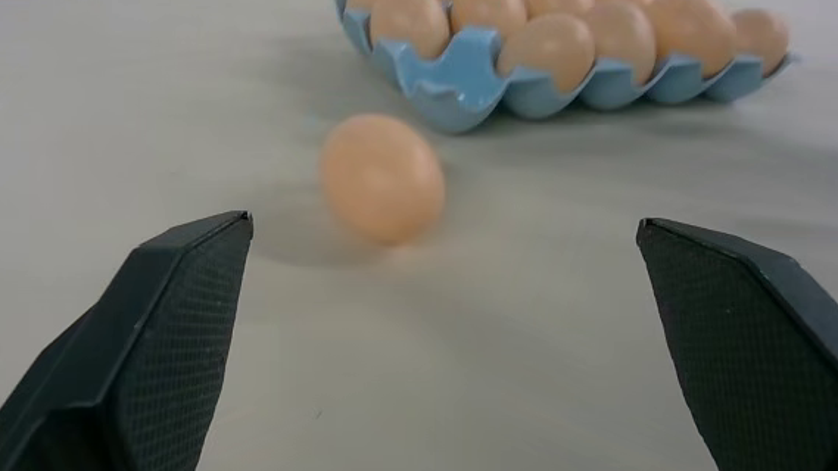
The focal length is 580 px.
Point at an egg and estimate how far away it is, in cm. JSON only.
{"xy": [551, 44], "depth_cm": 26.6}
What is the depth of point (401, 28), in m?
0.28
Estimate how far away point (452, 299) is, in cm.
18.0
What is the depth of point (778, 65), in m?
0.32
